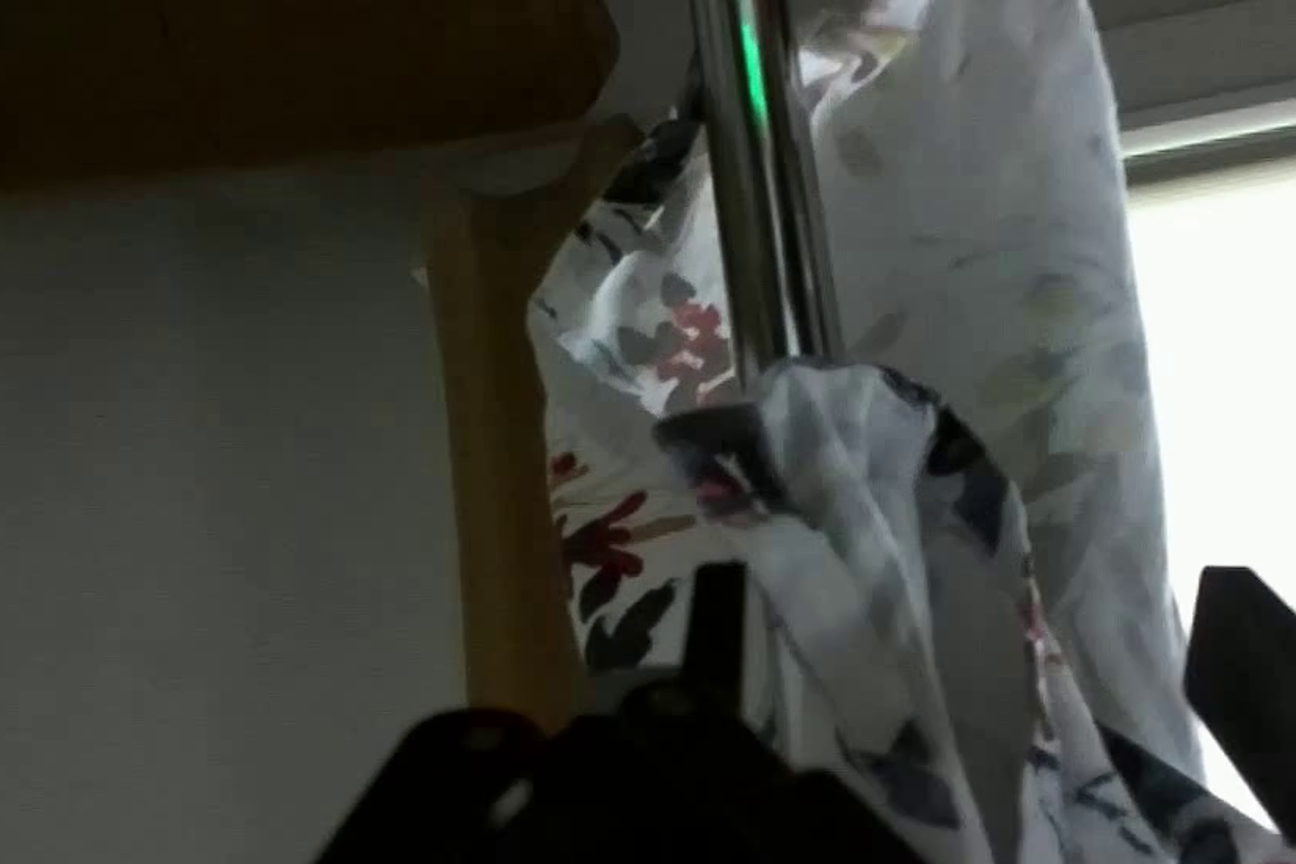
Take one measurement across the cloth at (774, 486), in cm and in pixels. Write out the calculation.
True size ≈ 14.7 cm
Endpoints: (562, 537), (1148, 399)
Size in the image = √((1148 − 562)² + (537 − 399)²) = 602 px
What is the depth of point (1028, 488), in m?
0.247
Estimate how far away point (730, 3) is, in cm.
28.5
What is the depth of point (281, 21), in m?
1.083
